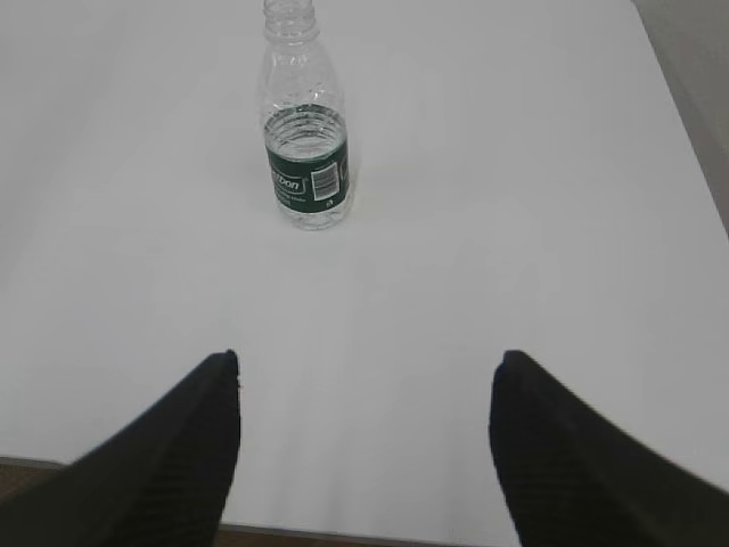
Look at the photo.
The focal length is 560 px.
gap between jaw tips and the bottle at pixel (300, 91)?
27.1 centimetres
